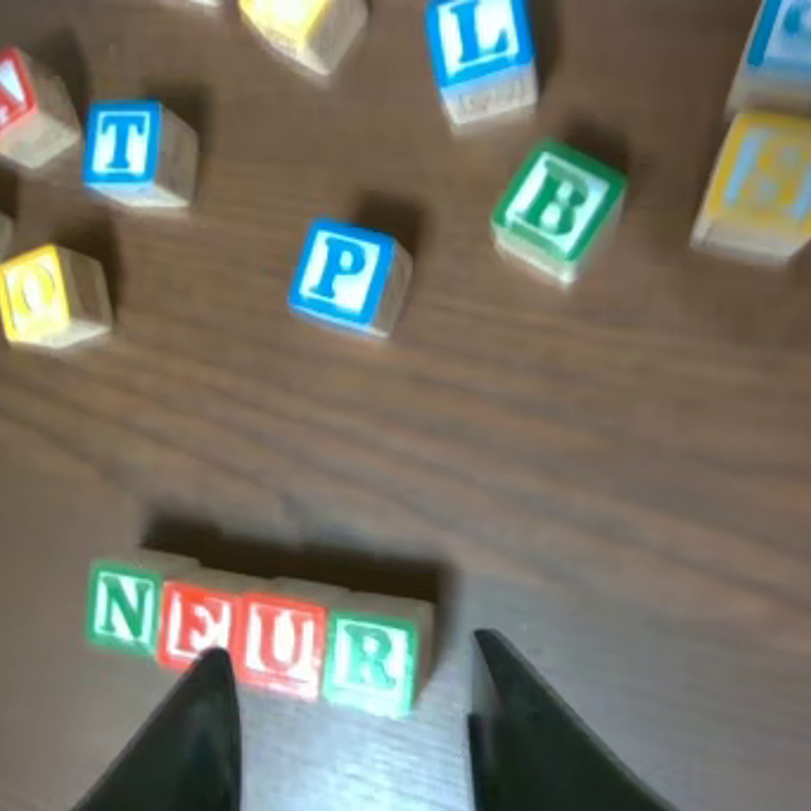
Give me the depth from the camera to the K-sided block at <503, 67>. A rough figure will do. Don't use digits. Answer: twenty-four centimetres
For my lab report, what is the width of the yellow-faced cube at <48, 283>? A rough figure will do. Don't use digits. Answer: four centimetres
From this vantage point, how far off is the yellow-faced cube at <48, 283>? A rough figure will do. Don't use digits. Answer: twenty-nine centimetres
